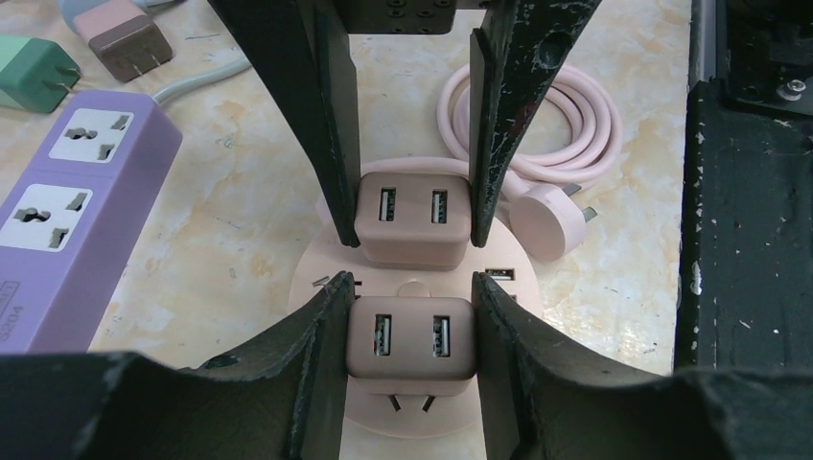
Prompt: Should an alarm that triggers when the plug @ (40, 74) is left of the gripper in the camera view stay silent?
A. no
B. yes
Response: A. no

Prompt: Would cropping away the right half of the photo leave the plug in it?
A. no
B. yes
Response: B. yes

